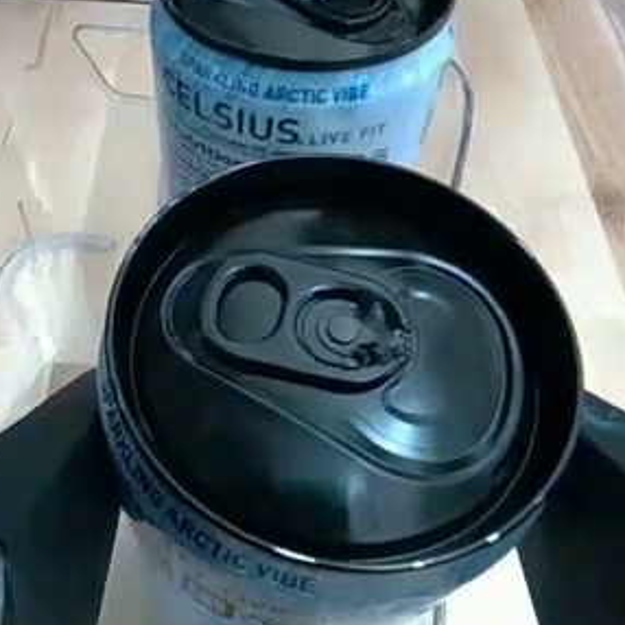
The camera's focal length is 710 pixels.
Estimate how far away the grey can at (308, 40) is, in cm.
12.5
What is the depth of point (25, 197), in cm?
31.2
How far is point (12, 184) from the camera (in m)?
0.317
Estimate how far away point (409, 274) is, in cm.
8.6
